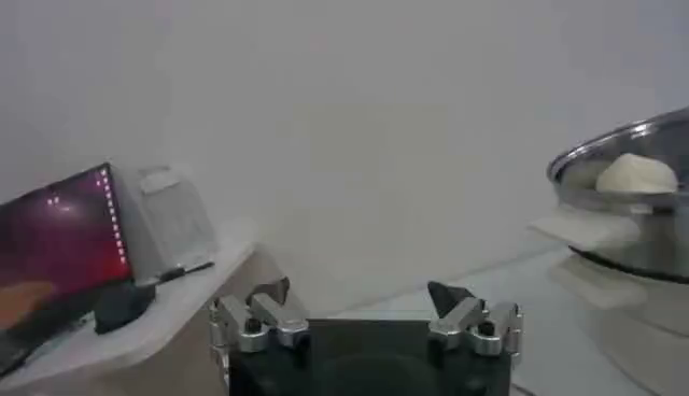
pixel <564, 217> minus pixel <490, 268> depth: -0.35 m
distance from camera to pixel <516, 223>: 0.66 m
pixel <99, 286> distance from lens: 0.72 m
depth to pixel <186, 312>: 0.46 m
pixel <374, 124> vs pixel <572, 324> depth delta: 0.17 m
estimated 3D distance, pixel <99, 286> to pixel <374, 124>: 0.65 m
